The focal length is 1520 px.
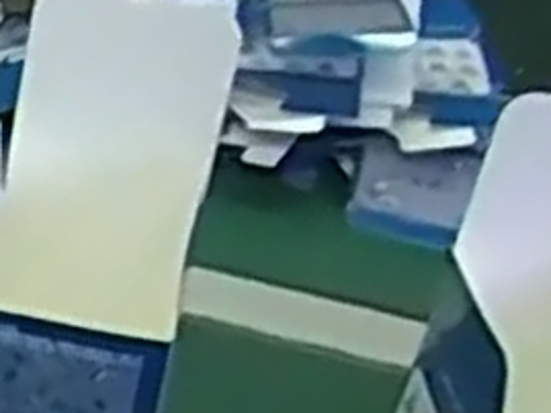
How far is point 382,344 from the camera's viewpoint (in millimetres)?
718

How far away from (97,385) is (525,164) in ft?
0.602

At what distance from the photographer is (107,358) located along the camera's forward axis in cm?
55.1

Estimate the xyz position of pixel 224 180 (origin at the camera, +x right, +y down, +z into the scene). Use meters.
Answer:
(-0.027, -0.013, 0.793)

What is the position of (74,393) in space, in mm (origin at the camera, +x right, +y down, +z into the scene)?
(-74, 70, 560)

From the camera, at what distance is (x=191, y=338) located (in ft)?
2.357

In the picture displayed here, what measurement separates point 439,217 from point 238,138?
113 mm

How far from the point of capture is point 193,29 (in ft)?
1.799

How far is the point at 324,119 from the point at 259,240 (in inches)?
3.03

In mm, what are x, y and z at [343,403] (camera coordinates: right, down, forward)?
(31, 91, 705)

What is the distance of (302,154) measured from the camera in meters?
0.836

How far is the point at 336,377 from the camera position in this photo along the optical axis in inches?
27.73

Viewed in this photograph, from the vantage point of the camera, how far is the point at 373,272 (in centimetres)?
76.9

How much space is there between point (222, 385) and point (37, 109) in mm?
201

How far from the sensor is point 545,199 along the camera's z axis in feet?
1.978

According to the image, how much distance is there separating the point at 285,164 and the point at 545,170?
260mm

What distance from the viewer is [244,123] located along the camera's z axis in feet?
2.688

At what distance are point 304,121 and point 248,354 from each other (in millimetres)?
151
